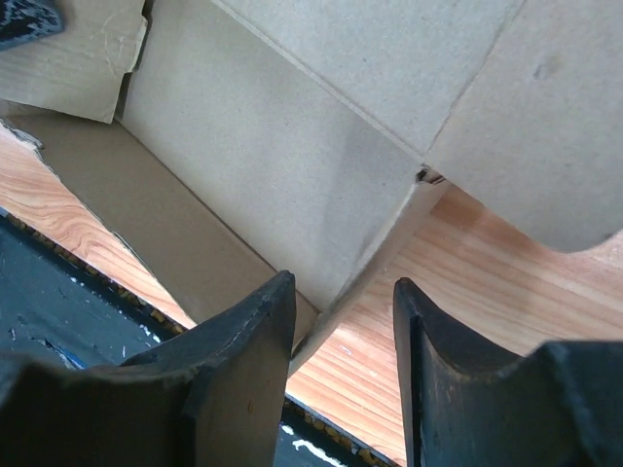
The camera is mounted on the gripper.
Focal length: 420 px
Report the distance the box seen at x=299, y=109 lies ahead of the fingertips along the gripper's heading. 7.0 centimetres.
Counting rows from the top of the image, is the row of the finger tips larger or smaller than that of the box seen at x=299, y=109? Larger.
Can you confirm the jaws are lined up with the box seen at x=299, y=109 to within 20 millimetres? No.
